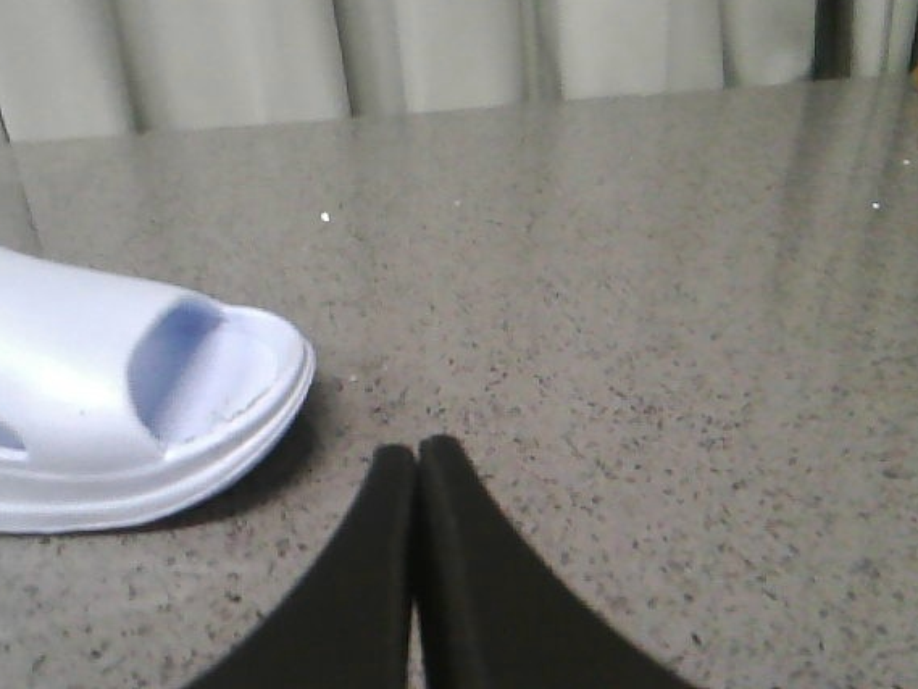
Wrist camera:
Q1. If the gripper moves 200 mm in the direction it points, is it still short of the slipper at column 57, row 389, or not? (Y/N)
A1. N

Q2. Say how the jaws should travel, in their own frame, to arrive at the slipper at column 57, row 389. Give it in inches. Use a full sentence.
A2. Measured from the fingertips in the end effector's frame, the slipper at column 57, row 389 lies 3.9 in left, 1.3 in down and 3.8 in forward.

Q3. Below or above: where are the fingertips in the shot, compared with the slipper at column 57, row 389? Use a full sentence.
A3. The fingertips appear below the slipper at column 57, row 389 in the shot.

